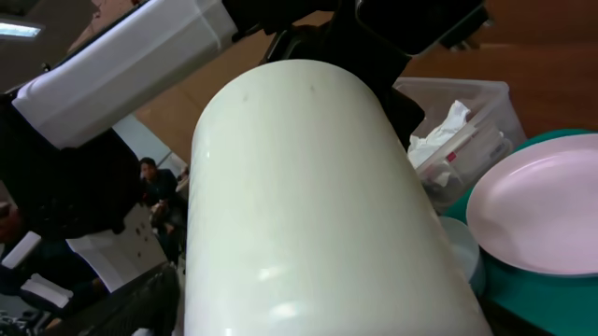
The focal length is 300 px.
Depth reading at pixel (569,108)?
A) 43.4 cm
B) 20.4 cm
C) 92.3 cm

A)

With pixel (265,101) as zero, what's the depth of pixel (57,133)?
A) 36.8 cm
B) 23.4 cm
C) 14.8 cm

C)

What's the depth of pixel (462,243) in this frame?
A) 34.6 cm
B) 70.0 cm
C) 49.2 cm

A)

How far from the camera would you say pixel (461,59) is?
A) 78.2 cm
B) 45.8 cm
C) 133.5 cm

A)

Where along the depth axis is pixel (264,165), counting from the camera?
A) 7.7 cm
B) 16.6 cm

A)

I'd like to know the distance between pixel (462,243) and pixel (526,34).
A) 50.1 cm
B) 24.4 cm

A)

Say the depth of pixel (526,34).
A) 97.6 cm
B) 59.1 cm

B)

